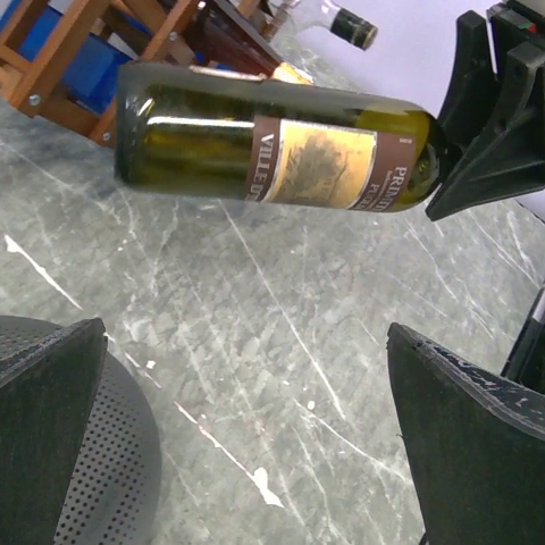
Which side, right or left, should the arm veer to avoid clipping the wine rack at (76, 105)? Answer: right
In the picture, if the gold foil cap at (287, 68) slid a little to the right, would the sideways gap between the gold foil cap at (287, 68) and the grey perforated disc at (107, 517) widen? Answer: yes
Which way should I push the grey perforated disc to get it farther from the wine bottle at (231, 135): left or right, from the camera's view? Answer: left
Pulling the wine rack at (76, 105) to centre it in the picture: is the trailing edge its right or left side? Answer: left
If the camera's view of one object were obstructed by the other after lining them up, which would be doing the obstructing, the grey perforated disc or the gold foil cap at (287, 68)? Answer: the grey perforated disc
